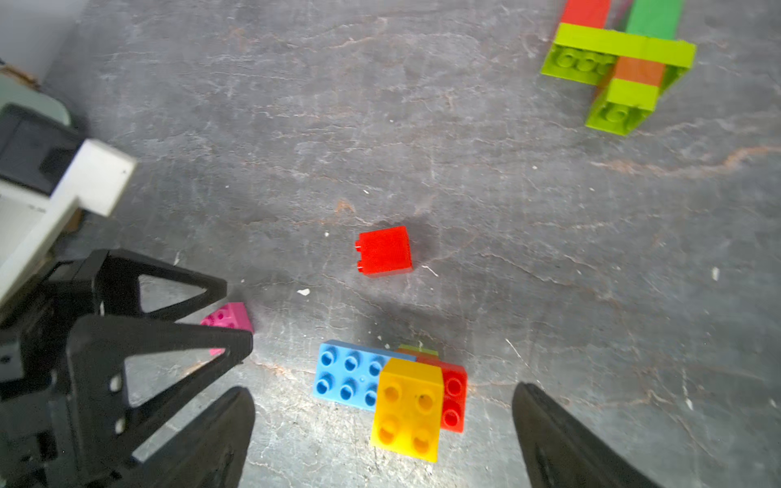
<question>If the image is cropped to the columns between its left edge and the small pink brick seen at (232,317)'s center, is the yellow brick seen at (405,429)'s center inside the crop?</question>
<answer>no</answer>
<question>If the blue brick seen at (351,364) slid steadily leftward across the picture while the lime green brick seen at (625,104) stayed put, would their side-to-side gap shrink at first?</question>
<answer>no</answer>
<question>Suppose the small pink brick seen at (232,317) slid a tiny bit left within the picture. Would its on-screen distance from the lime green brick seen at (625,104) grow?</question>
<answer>yes</answer>
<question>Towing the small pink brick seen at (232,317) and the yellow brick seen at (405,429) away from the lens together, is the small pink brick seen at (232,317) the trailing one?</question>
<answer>no</answer>
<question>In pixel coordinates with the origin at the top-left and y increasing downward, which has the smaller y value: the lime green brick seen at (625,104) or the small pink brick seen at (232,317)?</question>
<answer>the lime green brick</answer>
